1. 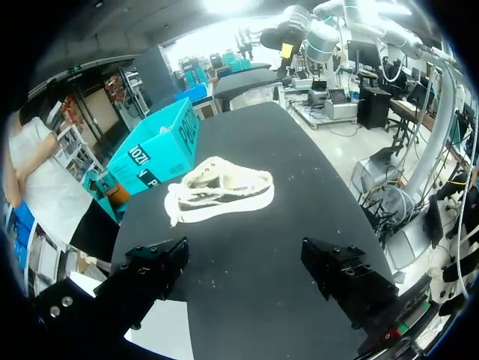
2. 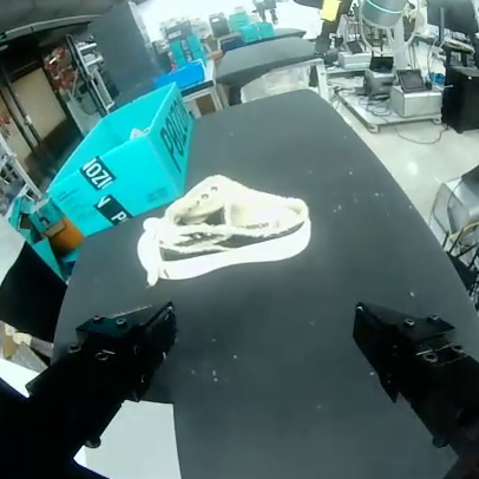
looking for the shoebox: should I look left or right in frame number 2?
left

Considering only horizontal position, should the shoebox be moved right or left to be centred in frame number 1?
right

